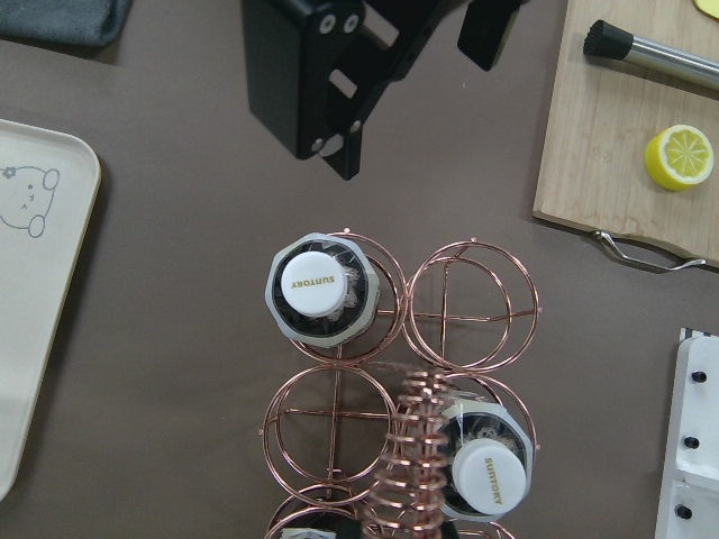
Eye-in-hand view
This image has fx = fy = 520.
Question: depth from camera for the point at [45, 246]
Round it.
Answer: around 43 centimeters

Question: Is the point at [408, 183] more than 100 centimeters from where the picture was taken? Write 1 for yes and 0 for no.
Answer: 0

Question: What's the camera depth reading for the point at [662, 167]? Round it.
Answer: around 49 centimeters

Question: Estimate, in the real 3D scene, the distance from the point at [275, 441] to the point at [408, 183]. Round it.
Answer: around 26 centimeters

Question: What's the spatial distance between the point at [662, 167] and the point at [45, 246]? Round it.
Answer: around 55 centimeters

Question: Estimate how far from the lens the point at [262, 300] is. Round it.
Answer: around 45 centimeters

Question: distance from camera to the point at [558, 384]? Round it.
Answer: around 48 centimeters

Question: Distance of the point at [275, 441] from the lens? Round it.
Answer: around 43 centimeters

